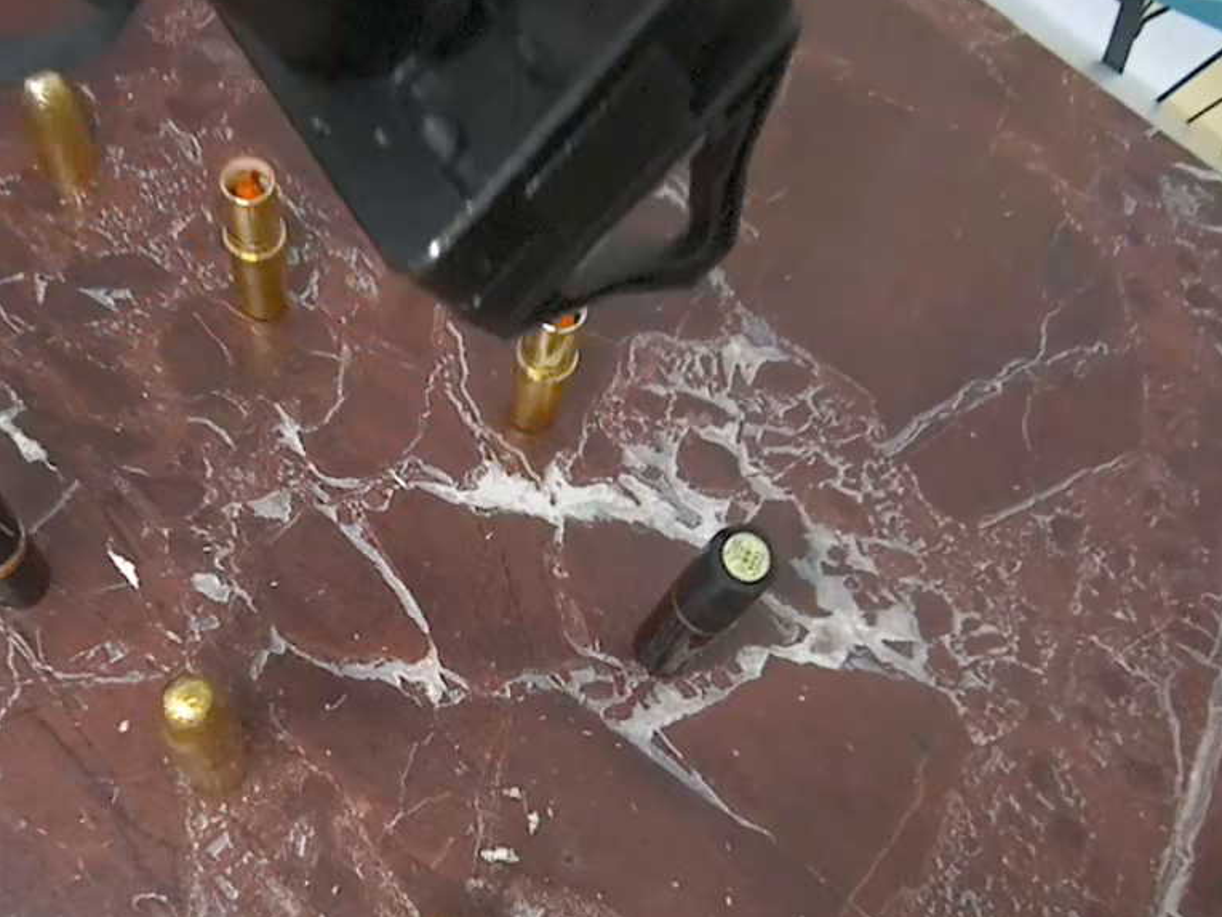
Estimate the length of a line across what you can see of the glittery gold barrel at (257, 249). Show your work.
Actual size ≈ 5.3 cm
Edges: (244, 157), (267, 320)
Apparent size = √((267 − 244)² + (320 − 157)²) = 165 px
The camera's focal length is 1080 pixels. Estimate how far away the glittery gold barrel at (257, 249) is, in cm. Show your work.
Distance from the camera = focal length × actual size / apparent size = 1080 × 5.3 / 165 = 34.7 cm
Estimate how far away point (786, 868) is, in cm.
33.4
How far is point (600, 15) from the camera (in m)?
0.147
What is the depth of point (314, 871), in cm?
31.8
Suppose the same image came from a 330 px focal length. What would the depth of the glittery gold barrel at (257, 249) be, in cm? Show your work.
Distance from the camera = focal length × actual size / apparent size = 330 × 5.3 / 165 = 10.6 cm
